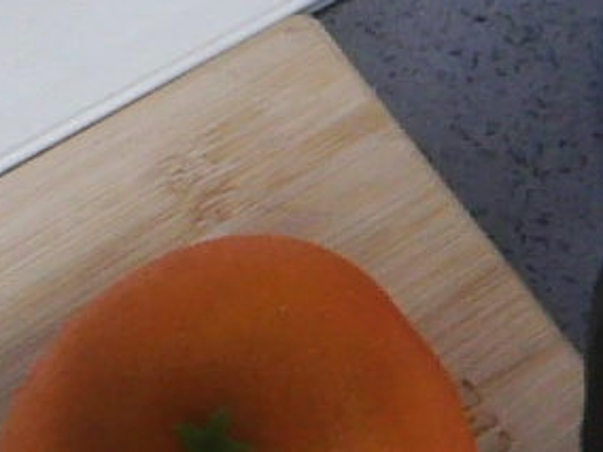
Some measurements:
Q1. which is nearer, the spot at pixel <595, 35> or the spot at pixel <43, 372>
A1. the spot at pixel <43, 372>

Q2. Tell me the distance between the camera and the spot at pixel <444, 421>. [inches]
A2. 6.0 inches

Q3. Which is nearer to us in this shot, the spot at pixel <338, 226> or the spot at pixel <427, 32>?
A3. the spot at pixel <338, 226>

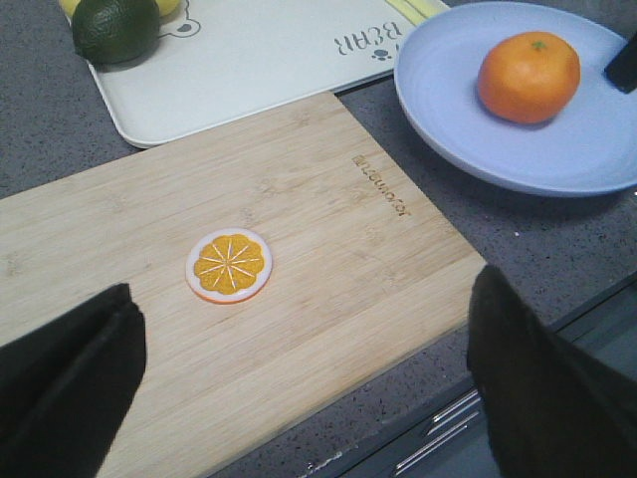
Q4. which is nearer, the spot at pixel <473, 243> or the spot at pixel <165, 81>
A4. the spot at pixel <473, 243>

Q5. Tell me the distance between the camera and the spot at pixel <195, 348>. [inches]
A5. 11.5 inches

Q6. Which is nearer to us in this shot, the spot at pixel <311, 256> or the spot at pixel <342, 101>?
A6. the spot at pixel <311, 256>

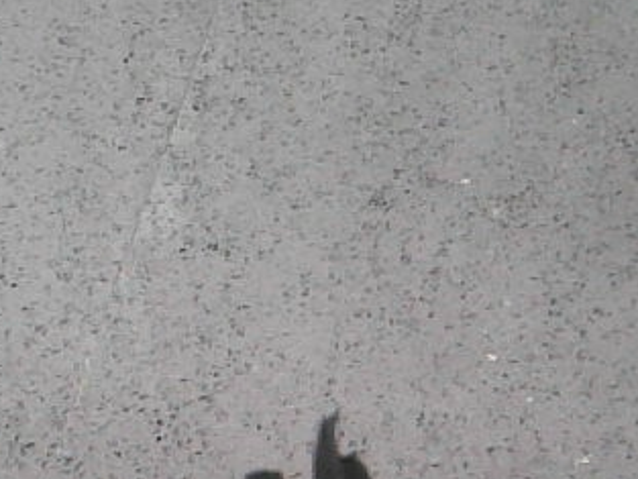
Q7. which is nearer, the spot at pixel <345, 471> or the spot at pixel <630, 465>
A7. the spot at pixel <345, 471>

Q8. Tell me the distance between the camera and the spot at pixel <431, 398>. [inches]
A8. 12.9 inches

